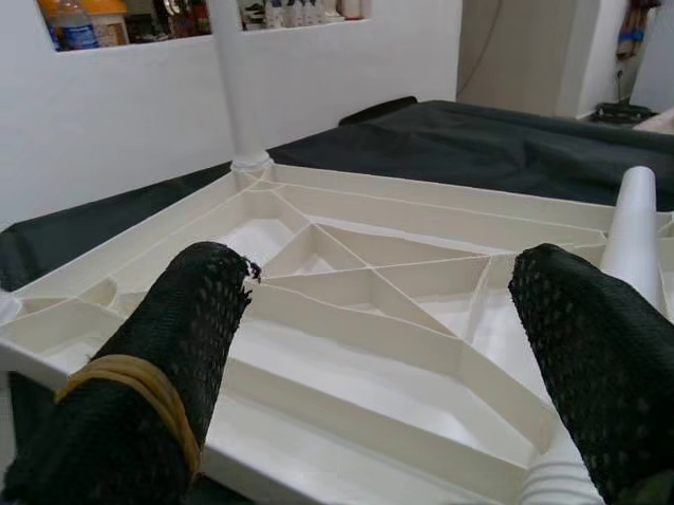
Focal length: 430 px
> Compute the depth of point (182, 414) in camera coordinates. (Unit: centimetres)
Approximately 6 cm.
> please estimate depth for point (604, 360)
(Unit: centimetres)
That's 7 cm.
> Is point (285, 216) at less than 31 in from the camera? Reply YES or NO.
YES
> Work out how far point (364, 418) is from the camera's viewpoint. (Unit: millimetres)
I'd estimate 198 mm.
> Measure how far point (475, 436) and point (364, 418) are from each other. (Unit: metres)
About 0.05 m.
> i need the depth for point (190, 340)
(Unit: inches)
Estimated at 3 in.
